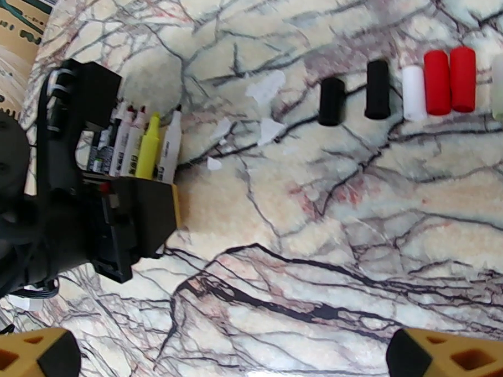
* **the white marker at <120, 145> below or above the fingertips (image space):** above
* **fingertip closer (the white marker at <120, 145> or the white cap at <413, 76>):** the white cap
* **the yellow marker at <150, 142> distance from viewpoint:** 13.4 in
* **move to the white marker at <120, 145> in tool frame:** 4.8 in to the left, 3.3 in down and 10.6 in forward
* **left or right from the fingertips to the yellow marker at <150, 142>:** left
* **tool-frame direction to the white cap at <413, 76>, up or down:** up
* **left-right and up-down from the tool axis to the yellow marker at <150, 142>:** 3.3 in to the left and 2.7 in down
